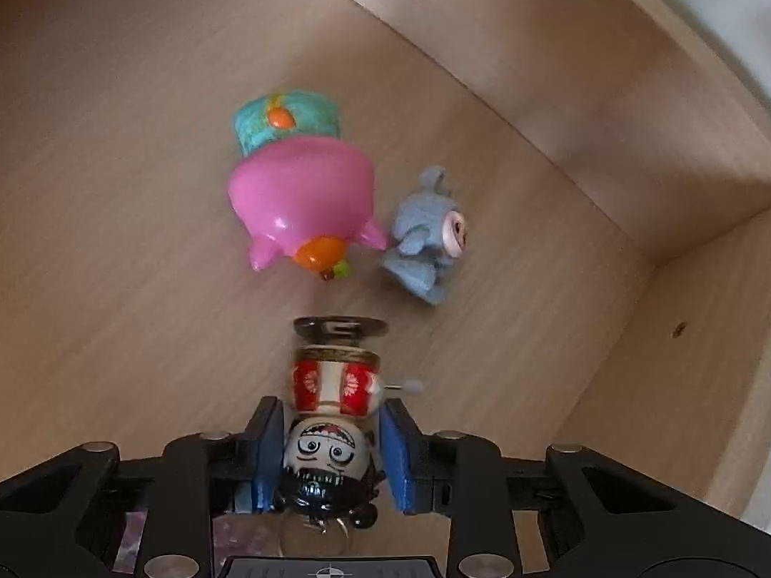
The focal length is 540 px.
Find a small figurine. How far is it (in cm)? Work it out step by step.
Location: (427, 223)
Endpoints: (406, 288), (447, 190)
Apparent span = √((447 − 406)² + (288 − 190)²) = 106 px
Real span ≈ 3.8 cm
Depth = focal length × real span / apparent span = 540 × 3.8 / 106 = 19.4 cm
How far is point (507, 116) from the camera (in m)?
0.217
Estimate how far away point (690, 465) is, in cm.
11.0
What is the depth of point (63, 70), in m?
0.195
